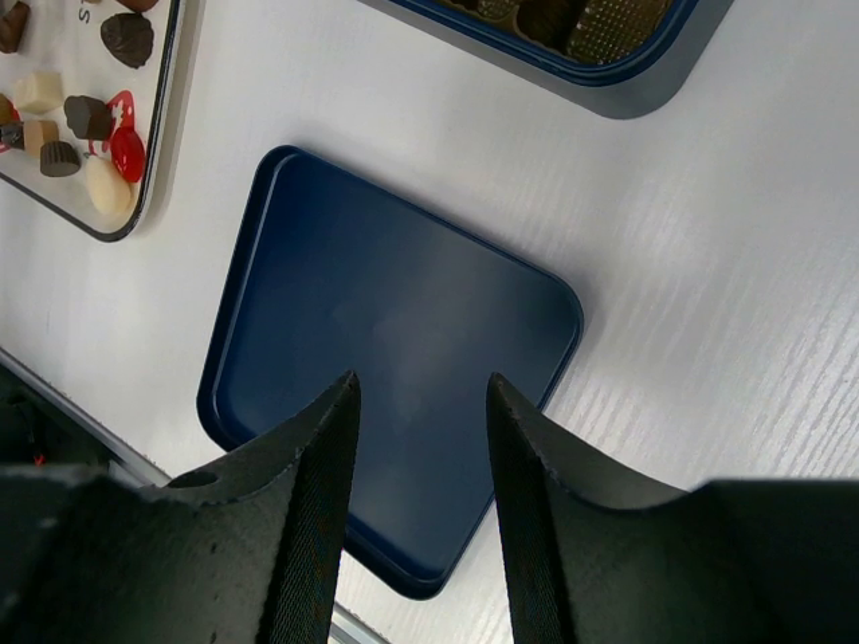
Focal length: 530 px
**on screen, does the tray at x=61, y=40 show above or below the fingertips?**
Above

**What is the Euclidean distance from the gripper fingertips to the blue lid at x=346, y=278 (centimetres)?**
13 centimetres

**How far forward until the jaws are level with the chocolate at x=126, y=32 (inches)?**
9 inches

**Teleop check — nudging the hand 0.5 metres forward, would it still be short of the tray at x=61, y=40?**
No

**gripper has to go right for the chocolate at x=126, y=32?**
No

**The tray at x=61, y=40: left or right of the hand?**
Left

